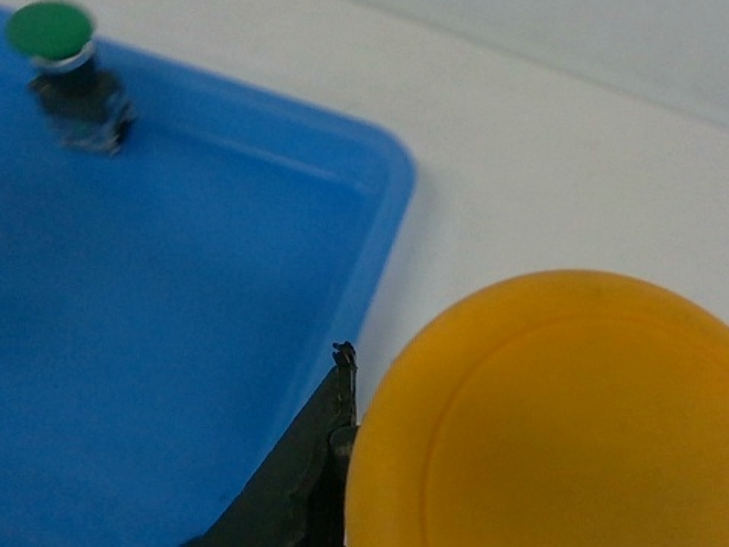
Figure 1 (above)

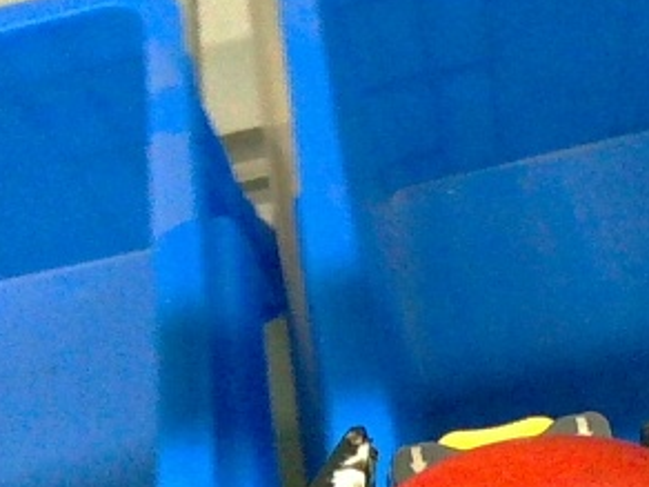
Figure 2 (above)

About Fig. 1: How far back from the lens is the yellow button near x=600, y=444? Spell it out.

six centimetres

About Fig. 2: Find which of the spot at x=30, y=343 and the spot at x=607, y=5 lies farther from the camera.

the spot at x=30, y=343

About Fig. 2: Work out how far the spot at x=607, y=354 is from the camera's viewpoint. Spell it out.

forty centimetres

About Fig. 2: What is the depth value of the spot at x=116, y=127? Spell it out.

thirty-nine centimetres

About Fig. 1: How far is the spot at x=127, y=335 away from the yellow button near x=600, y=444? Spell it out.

twenty-seven centimetres

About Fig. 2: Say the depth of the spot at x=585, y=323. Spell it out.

forty-one centimetres

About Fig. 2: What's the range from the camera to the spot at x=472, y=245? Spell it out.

forty-four centimetres

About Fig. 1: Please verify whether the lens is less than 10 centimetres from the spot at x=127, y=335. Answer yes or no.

no

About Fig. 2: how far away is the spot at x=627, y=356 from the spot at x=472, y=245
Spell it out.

nine centimetres

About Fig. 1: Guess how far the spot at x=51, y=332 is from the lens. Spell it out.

twenty-nine centimetres

